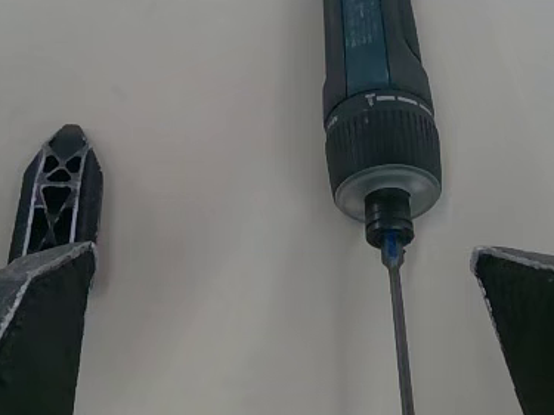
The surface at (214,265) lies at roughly 0.185 m from the camera.
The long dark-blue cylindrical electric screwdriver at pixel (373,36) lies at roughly 0.197 m from the camera.
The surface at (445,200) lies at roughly 0.199 m from the camera.
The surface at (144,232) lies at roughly 0.190 m from the camera.
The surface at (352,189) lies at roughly 0.181 m from the camera.
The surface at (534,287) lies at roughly 0.086 m from the camera.
